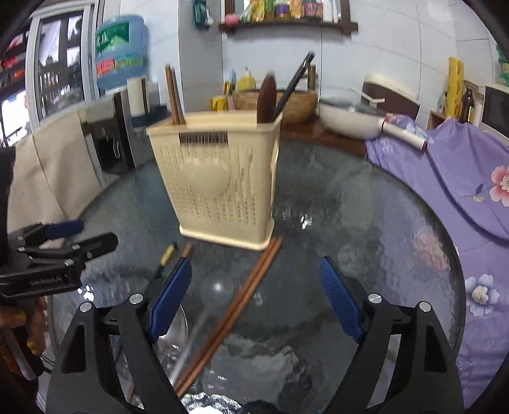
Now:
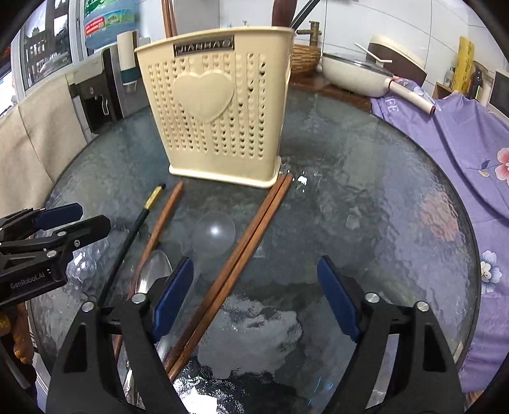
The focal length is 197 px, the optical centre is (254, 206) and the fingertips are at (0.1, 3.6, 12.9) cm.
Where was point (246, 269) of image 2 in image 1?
[244, 314]
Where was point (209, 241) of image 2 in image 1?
[214, 294]
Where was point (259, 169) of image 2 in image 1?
[253, 234]
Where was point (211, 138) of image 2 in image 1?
[213, 209]
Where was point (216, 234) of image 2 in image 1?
[219, 288]
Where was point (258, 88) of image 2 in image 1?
[249, 174]
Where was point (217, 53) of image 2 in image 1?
[214, 145]
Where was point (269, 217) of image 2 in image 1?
[262, 274]
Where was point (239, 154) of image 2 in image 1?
[236, 222]
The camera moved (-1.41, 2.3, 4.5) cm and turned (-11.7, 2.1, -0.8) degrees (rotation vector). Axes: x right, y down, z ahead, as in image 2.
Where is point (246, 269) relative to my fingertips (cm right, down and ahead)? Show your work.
Same point in image 1: (244, 314)
Lens distortion: too large to triangulate
Depth ≈ 15.0 cm
Right of the camera ≈ -0.7 cm
Down from the camera ≈ 5.0 cm
From the fingertips = (right, down, depth) - fingertips = (-0.7, 5.0, 15.0) - (0.1, 3.6, 12.9) = (-0.8, 1.4, 2.1) cm
Is that point where the fingertips would close? no
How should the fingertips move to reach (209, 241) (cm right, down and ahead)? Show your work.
Same point in image 1: (214, 294)
Lens distortion: small
Corrected for the turn = (214, 294) rotated by (11.7, -2.1, 0.8) degrees = (208, 249)
Shift in y = 249 - 241 = 8 px, too small to triangulate
Depth ≈ 15.9 cm
Right of the camera ≈ -3.7 cm
Down from the camera ≈ 3.0 cm
From the fingertips = (right, down, depth) - fingertips = (-3.7, 3.0, 15.9) - (0.1, 3.6, 12.9) = (-3.8, -0.6, 3.0) cm
Is that point where the fingertips would close? no
